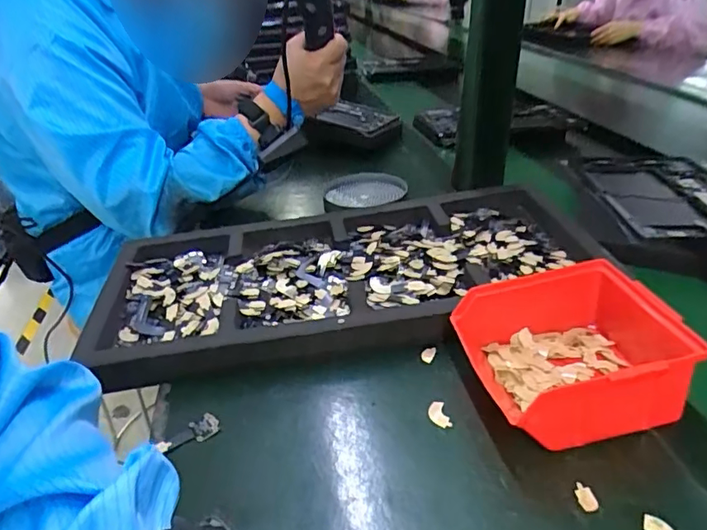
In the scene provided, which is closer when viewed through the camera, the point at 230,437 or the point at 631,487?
the point at 631,487

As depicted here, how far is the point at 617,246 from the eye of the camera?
0.561m

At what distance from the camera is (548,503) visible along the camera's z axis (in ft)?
1.073

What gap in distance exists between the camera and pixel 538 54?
59.25 inches

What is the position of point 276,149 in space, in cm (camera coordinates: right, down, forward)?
(-10.1, -15.1, 68.4)

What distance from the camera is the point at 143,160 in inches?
24.73

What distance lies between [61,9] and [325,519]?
0.599 meters

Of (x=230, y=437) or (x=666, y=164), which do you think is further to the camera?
(x=666, y=164)

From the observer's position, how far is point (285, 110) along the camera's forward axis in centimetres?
71.1

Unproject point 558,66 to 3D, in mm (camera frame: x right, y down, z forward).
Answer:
(559, -541, 1436)

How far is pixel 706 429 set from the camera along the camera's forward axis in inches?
14.28

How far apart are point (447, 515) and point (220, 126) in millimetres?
544

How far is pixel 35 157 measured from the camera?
0.666 m

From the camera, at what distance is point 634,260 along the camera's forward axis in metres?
0.571

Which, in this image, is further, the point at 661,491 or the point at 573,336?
the point at 573,336

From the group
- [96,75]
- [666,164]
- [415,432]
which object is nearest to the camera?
[415,432]

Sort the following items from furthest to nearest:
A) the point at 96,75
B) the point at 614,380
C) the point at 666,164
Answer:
1. the point at 666,164
2. the point at 96,75
3. the point at 614,380

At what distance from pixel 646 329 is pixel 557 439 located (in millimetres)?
153

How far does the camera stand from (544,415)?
1.092ft

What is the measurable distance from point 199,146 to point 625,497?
578 mm

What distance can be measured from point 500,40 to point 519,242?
0.198 meters

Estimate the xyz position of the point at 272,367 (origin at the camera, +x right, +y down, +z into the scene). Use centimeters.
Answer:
(-6.7, 8.5, 43.5)

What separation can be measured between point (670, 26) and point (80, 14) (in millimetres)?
1441
